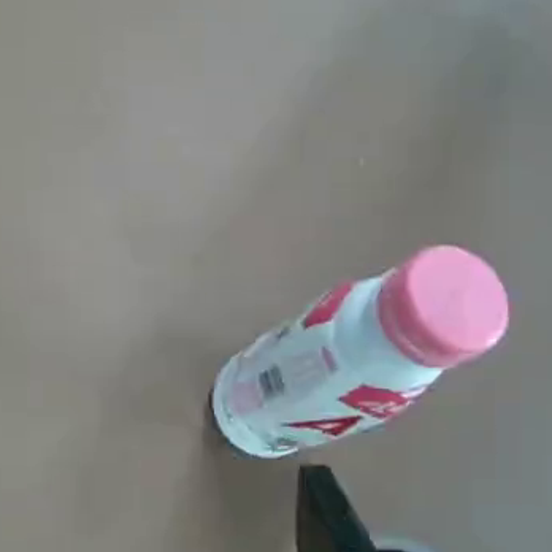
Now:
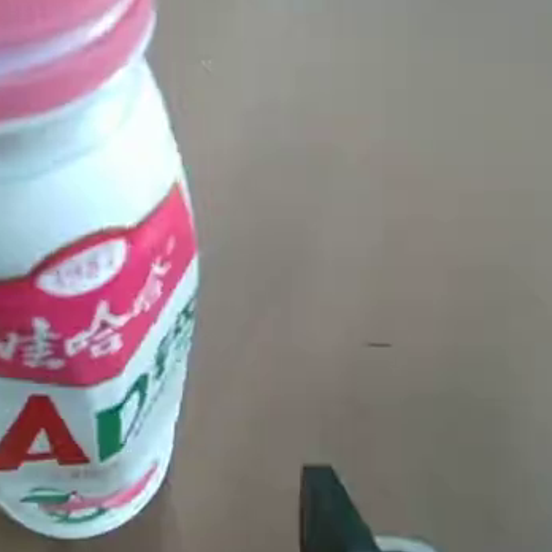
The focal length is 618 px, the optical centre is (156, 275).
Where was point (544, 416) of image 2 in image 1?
[511, 450]
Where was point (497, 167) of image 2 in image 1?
[529, 288]
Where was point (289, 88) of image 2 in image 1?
[413, 194]
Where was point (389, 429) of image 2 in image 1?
[426, 436]
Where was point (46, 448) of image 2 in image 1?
[329, 427]
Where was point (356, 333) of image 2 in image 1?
hidden
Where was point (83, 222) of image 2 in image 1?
[425, 380]
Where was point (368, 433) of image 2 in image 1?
[414, 436]
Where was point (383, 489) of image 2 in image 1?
[415, 468]
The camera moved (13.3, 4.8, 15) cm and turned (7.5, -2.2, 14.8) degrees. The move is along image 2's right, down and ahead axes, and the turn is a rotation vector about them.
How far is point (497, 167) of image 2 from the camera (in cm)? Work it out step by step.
Same point in image 1: (529, 288)
Lens distortion: small
Without the rotation = (529, 288) rotated by (-7.5, 2.2, -14.8) degrees = (564, 268)
Disparity in y = 268 − 167 = 101 px
Pixels from centre = 268 − 275 = -7 px
Depth = (focal length × move down − pixels from centre × move ahead) ÷ disparity = (618 × 4.8 − (-7) × 15) ÷ 101 = (2966.4 − (-105)) ÷ 101 = 3071.4 ÷ 101 = 30.4 cm
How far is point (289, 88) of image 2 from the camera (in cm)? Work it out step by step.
Same point in image 1: (413, 194)
Lens distortion: small
Without the rotation = (413, 194) rotated by (-7.5, 2.2, -14.8) degrees = (418, 208)
Disparity in x = 418 − 289 = 129 px
Pixels from centre = 418 − 156 = 262 px
Depth = (focal length × move right − pixels from centre × move ahead) ÷ disparity = (618 × 13.3 − 262 × 15) ÷ 129 = (8219.4 − 3930) ÷ 129 = 4289.4 ÷ 129 = 33.3 cm
